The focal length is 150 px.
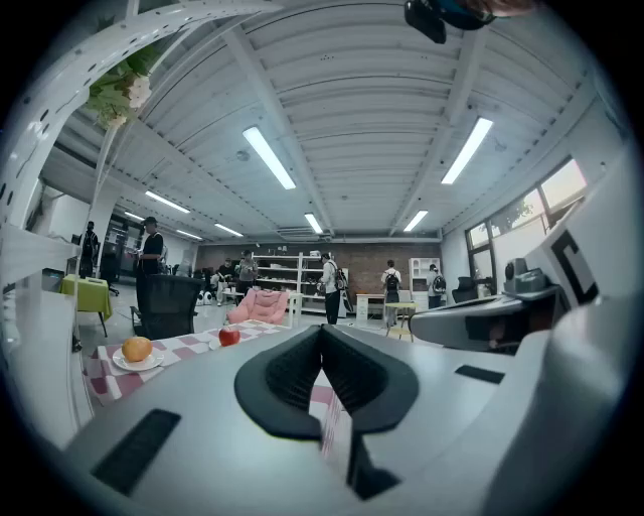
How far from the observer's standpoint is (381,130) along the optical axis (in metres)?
1.52

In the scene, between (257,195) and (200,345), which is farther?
(257,195)

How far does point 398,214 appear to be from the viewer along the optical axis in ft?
11.86

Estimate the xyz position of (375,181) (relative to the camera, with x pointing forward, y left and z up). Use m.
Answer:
(2.572, -1.018, 1.327)

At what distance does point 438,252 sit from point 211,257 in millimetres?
8496

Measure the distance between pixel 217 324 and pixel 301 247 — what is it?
3.62 m

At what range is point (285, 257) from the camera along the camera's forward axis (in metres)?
5.19

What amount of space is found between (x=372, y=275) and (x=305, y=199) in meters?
3.33

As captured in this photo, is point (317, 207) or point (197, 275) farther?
point (197, 275)

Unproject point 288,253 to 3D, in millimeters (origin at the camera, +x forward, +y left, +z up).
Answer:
(5476, 1191, 3)

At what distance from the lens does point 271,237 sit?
544.2 cm

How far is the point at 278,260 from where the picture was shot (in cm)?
534.0

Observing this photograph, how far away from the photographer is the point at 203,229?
15.758 ft

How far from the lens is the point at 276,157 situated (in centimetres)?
170.5

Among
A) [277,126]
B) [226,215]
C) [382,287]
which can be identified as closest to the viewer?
[277,126]

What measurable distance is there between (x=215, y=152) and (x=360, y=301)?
4.83 metres

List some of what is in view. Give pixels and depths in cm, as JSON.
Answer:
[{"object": "apple", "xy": [229, 337], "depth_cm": 45.9}]

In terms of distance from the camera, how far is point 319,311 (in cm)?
461.7
